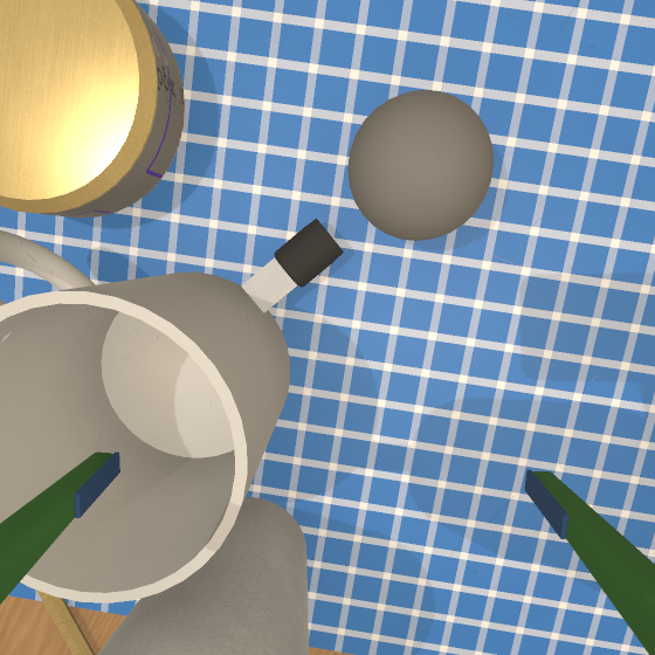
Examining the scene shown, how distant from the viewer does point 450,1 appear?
0.582ft

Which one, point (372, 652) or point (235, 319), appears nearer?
point (235, 319)

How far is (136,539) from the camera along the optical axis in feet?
0.488

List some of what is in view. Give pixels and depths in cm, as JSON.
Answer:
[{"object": "mug", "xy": [135, 411], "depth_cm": 20.4}, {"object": "can", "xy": [84, 105], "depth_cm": 15.5}, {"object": "ball", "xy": [420, 165], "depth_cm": 14.2}, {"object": "cup", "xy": [231, 597], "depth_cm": 14.4}, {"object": "plug", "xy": [292, 266], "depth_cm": 18.0}]

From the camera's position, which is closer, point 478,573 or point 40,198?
point 40,198

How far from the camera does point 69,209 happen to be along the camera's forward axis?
16.6cm

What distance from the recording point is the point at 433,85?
0.182m

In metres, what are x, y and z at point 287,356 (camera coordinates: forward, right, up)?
(0.197, -0.016, -0.012)

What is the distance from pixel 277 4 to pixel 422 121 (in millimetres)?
84

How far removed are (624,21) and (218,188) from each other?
0.525 feet

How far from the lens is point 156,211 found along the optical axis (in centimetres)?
19.5

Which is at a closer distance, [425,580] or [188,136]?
[188,136]

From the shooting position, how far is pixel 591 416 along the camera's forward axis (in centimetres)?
20.0

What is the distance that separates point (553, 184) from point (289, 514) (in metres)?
0.172

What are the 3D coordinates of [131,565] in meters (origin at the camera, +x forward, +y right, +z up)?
(0.136, -0.055, -0.066)

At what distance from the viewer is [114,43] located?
0.152 m

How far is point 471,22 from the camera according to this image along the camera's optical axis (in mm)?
178

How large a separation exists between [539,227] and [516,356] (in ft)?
0.168
